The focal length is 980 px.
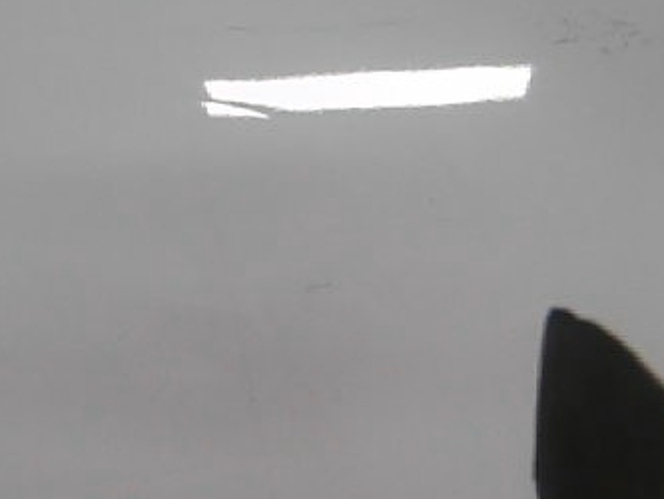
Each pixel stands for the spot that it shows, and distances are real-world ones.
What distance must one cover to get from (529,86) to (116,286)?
0.567 ft

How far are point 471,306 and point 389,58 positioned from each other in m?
0.098

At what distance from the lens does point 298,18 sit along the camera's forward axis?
1.204 feet

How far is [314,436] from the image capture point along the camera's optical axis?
1.249 feet

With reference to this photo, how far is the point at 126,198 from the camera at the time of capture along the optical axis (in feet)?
1.210

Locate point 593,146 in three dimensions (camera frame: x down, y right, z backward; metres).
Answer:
(-0.039, 0.097, -0.376)

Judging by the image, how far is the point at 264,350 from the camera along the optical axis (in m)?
0.376

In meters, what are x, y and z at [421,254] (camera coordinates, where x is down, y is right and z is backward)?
(0.002, 0.033, -0.376)

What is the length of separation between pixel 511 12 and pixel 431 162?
0.208 feet

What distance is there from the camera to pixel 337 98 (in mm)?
370

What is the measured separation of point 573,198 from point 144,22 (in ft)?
0.572

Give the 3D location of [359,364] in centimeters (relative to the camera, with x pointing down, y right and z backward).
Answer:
(4.3, 1.0, -37.9)

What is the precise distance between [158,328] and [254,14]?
12.5cm

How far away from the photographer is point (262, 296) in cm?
37.5

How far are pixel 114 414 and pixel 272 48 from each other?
15.2 cm

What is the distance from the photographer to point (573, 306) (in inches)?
14.97

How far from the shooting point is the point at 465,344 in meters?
0.380

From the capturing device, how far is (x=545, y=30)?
1.219ft
